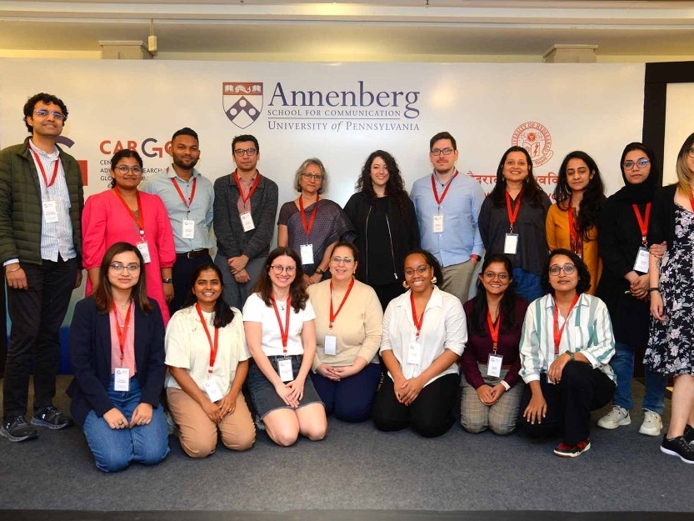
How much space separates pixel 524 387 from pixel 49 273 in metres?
2.72

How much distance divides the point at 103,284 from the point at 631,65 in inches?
168

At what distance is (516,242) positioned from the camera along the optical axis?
3.58 m

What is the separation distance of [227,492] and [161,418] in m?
0.60

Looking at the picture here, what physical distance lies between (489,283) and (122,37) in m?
3.82

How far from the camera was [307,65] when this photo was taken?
4.66 m

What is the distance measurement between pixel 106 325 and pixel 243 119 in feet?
7.75

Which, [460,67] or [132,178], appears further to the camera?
[460,67]

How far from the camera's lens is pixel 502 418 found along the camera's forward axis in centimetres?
317

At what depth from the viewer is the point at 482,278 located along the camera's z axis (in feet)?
10.9

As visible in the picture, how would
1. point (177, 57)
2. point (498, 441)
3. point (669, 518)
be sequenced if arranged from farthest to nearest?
point (177, 57) > point (498, 441) > point (669, 518)

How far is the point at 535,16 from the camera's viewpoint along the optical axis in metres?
4.53

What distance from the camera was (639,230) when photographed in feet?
10.5

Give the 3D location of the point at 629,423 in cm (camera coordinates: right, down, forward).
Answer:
(169, 97, 341)

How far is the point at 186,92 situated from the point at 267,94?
648 mm

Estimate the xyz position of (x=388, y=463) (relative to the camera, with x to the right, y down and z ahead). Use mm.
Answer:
(203, 987, 2800)

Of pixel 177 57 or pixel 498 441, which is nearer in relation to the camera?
pixel 498 441

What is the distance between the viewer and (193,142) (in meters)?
3.74

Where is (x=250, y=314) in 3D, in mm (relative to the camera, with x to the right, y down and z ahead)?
(-538, 301, 3211)

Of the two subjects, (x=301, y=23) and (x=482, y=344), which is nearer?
(x=482, y=344)

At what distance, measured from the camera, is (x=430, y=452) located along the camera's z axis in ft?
9.69

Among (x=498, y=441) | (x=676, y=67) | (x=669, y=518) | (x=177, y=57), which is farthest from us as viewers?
(x=177, y=57)

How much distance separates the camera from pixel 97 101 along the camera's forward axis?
4.64 m
